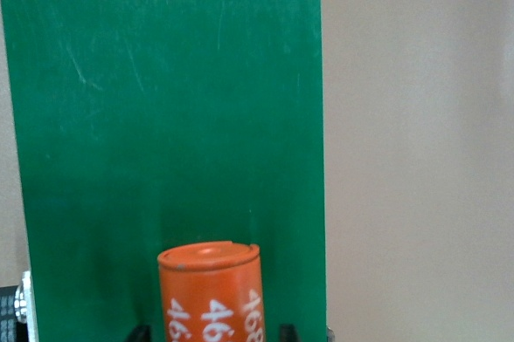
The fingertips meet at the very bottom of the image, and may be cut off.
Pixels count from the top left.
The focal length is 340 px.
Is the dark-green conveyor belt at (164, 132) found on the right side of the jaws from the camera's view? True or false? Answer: false
